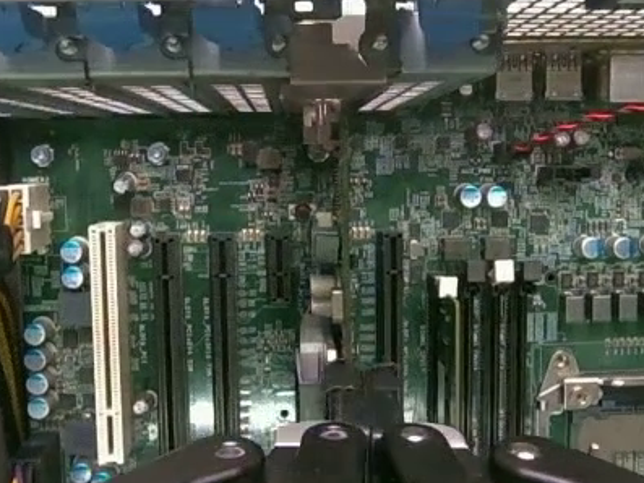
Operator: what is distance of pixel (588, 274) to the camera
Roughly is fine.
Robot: 24 centimeters
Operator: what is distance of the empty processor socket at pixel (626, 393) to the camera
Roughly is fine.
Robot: 25 centimeters
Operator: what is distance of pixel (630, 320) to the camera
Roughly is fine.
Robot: 24 centimeters
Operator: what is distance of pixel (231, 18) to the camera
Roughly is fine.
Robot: 11 centimeters
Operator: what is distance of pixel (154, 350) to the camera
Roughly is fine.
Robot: 24 centimeters
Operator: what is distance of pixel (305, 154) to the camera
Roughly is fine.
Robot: 23 centimeters
